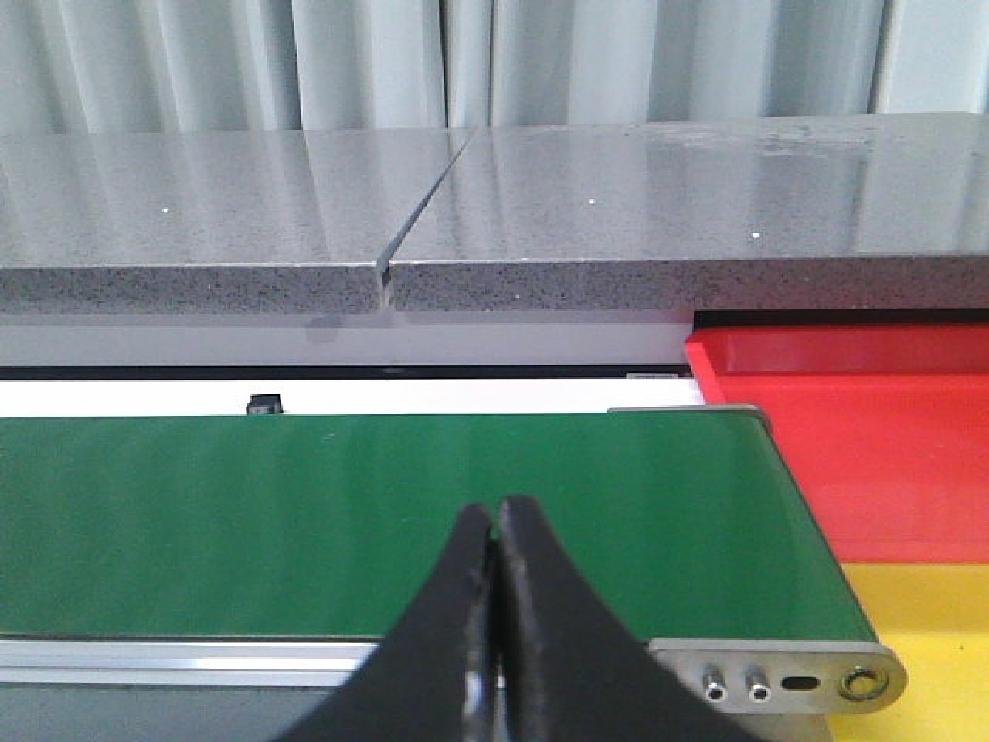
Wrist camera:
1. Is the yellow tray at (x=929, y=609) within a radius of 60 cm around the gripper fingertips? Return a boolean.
True
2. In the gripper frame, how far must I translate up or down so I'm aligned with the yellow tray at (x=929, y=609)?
Down: 14.9 cm
